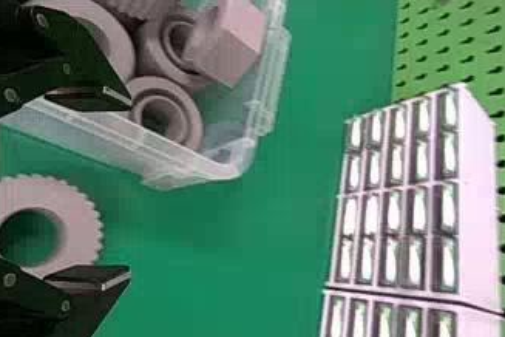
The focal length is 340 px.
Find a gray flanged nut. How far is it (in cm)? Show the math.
Pixel: (147, 87)
Endpoints: (127, 84), (203, 128)
Span in the image = √((203 − 127)² + (128 − 84)²) = 88 px
Physical span ≈ 9.1 cm
Depth = focal length × physical span ÷ span in the image = 340 × 9.1 ÷ 88 = 35.2 cm
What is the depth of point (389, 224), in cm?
52.1
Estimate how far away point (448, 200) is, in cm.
46.3
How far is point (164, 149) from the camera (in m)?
0.266
